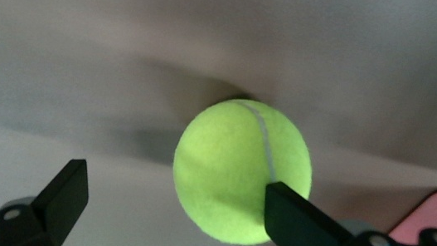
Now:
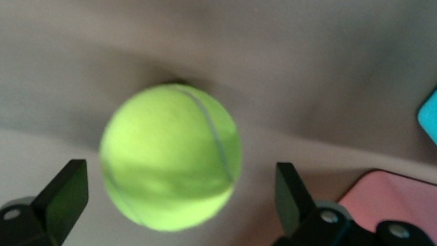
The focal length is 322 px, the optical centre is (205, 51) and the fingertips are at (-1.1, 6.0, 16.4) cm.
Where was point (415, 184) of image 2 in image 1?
out of view
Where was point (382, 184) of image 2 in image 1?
out of view
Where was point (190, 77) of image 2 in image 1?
[260, 93]
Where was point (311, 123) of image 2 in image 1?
[380, 141]
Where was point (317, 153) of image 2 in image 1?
[385, 170]
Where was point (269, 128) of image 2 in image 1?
[339, 144]
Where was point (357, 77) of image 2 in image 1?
[430, 97]
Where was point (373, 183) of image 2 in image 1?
out of view
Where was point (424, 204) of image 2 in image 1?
out of view
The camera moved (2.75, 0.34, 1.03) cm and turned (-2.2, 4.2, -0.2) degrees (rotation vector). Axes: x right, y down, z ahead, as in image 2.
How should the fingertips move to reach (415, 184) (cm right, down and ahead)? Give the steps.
Same point in image 1: out of view, so can't triangulate
Depth ≈ 22.0 cm
Right of the camera ≈ 14.6 cm
Down from the camera ≈ 9.2 cm
From the fingertips = (right, down, depth) − fingertips = (14.6, 9.2, 22.0) − (-1.1, 6.0, 16.4) = (15.7, 3.2, 5.6) cm
Would closing now pinch that exact spot? no
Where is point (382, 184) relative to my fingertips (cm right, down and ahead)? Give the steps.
Same point in image 1: out of view, so can't triangulate
Depth ≈ 21.1 cm
Right of the camera ≈ 11.8 cm
Down from the camera ≈ 8.9 cm
From the fingertips = (right, down, depth) − fingertips = (11.8, 8.9, 21.1) − (-1.1, 6.0, 16.4) = (12.9, 2.9, 4.7) cm
Would closing now pinch that exact spot? no
